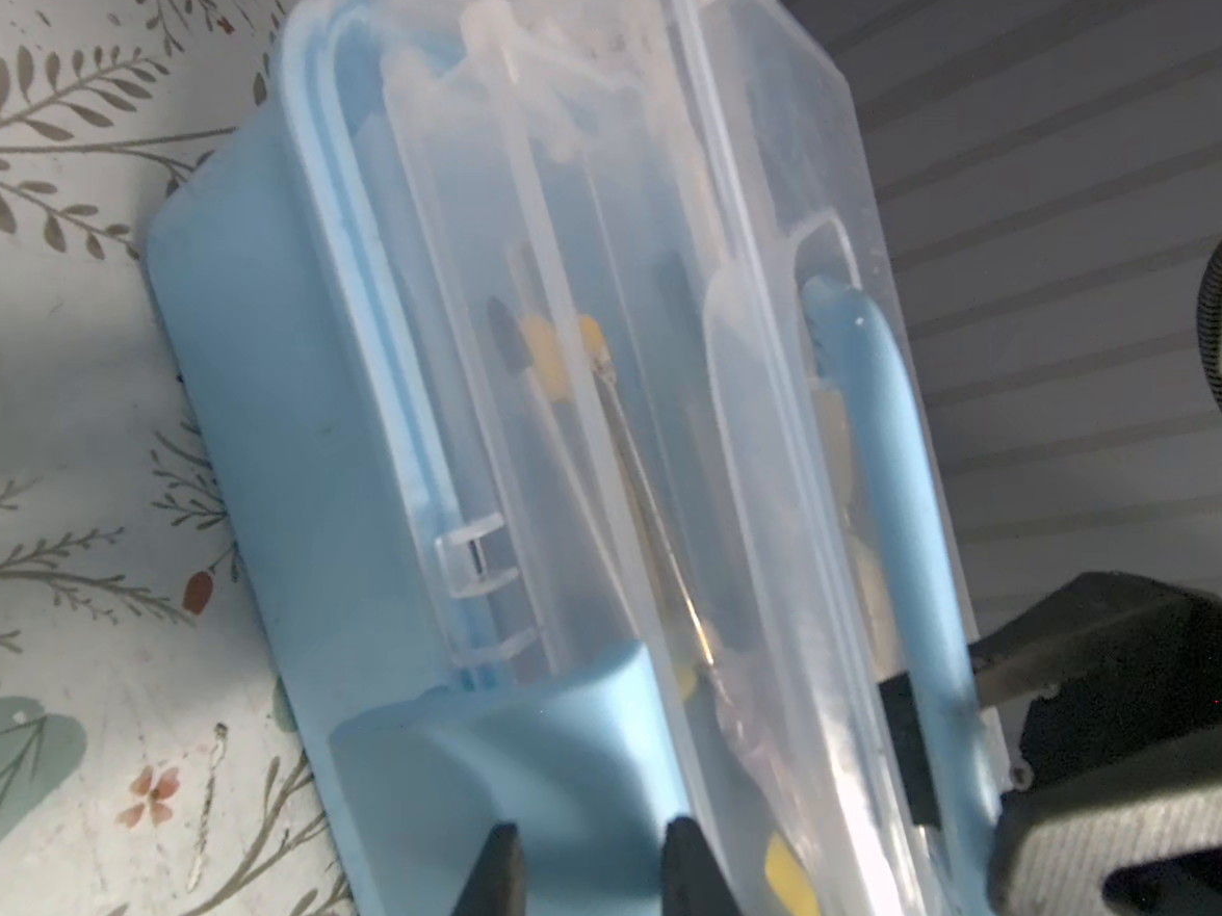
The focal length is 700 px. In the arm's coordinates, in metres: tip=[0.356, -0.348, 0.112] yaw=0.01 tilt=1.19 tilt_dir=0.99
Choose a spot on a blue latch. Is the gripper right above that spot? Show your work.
Blue latch: at (542, 754)
Spot straight below the gripper: (586, 866)
Error right in the image: about -0.012 m
Error up in the image: about 0.013 m
Image right, in the arm's axes = (cos(yaw), sin(yaw)) = (cos(0.01), sin(0.01)) = (1.000, 0.010)
Image up, in the arm's axes = (-sin(yaw), cos(yaw)) = (-0.010, 1.000)
Move = error right * image right + error up * image up = -0.012 * (1.000, 0.010) + 0.013 * (-0.010, 1.000) = (-0.012, 0.013) m
New position = tip + move = (0.356, -0.348) + (-0.012, 0.013) = (0.344, -0.335) m
Length of the move = sqrt((-0.012)^2 + 0.013^2) = 0.018 m
Lined up (within 0.02 m)? 0.018 < 0.02, so yes
